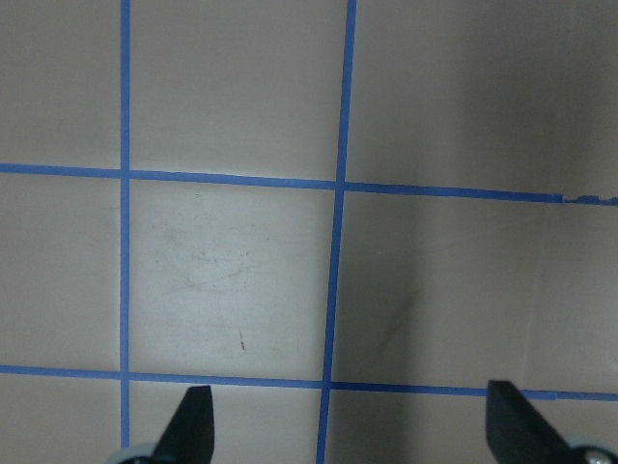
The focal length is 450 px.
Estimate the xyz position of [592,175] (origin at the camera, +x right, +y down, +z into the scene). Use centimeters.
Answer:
(31.8, -6.6, 50.6)

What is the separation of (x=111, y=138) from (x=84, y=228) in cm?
10.6

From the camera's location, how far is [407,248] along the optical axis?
0.514 metres

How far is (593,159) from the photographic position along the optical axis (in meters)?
0.503

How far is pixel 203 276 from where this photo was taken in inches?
20.25

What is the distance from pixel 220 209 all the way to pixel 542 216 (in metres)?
0.366

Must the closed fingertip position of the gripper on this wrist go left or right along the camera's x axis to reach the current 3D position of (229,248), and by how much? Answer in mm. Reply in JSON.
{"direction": "left", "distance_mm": 106}

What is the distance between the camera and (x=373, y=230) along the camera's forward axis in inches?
20.09

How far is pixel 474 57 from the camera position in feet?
1.588

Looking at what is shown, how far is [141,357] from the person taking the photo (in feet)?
1.728

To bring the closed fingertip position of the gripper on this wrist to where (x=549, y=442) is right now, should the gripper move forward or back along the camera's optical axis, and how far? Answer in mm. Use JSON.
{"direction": "back", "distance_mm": 50}

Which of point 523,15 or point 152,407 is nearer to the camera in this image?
point 523,15

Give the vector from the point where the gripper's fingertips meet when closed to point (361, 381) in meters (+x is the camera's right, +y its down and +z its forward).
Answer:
(0.048, 0.119, 0.377)

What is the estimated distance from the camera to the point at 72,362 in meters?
0.526

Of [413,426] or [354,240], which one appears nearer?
[354,240]

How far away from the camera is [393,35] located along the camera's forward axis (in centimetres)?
47.9

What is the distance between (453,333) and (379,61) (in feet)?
1.053

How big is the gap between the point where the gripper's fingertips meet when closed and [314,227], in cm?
35.4

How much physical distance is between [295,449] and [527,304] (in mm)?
328

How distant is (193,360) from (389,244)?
26.7 centimetres

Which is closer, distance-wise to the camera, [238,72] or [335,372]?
[238,72]

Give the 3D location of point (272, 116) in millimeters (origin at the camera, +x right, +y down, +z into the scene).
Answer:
(-42, -128, 489)

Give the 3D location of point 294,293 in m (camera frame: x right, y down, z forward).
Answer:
(-0.020, 0.069, 0.519)

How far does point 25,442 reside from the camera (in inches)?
21.24

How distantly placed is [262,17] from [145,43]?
0.127 meters
